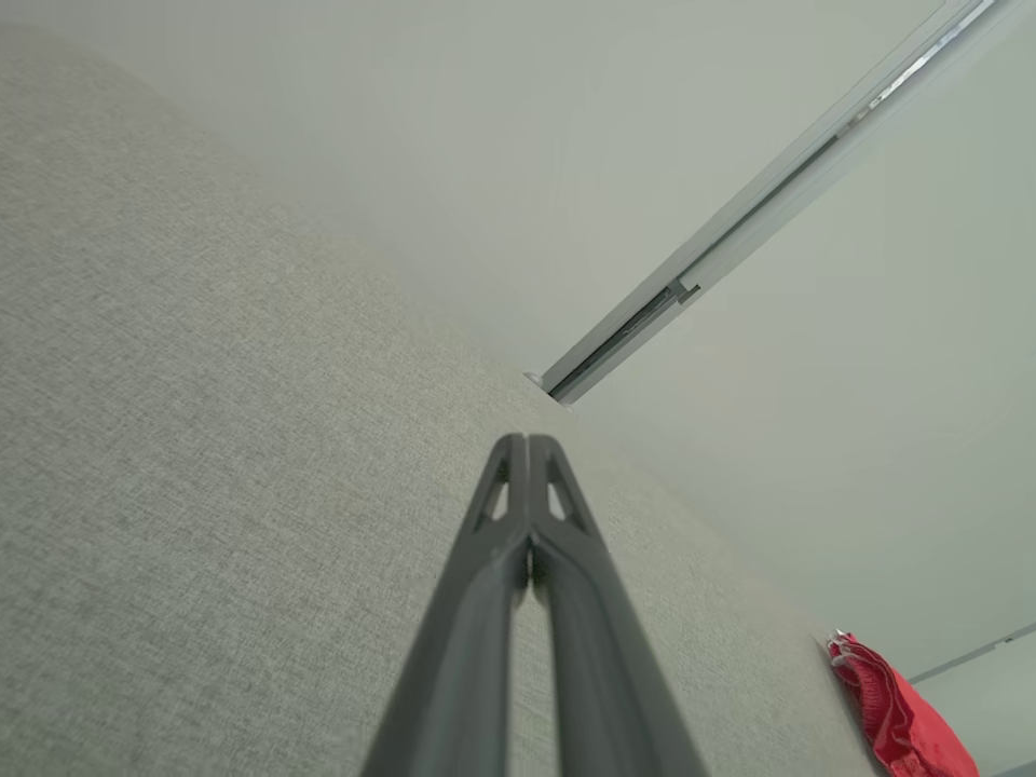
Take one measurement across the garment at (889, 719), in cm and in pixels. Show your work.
Physical size: about 6.2 cm
Opposite edges: (868, 738), (919, 695)
Size in pixels = sqrt((919 - 868)^2 + (738 - 695)^2) = 67 px
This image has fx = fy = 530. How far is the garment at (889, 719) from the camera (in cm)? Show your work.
Distance from the camera = focal length * physical size / size in pixels = 530 * 6.2 / 67 = 49.0 cm
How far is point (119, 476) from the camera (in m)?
0.173
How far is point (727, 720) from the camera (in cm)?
32.6
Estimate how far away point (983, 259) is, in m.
0.697
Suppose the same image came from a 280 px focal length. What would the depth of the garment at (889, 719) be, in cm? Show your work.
Distance from the camera = focal length * physical size / size in pixels = 280 * 6.2 / 67 = 25.9 cm
